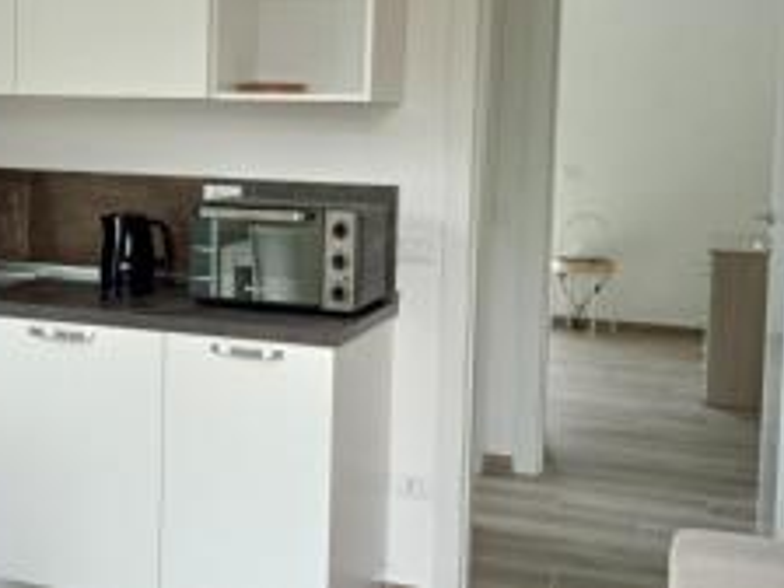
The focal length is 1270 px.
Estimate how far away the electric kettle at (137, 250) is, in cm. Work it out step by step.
Edges: (137, 212), (137, 298)
True size: about 25.1 cm
Size in pixels = 298 - 212 = 86 px
Depth = focal length * true size / size in pixels = 1270 * 25.1 / 86 = 370.7 cm
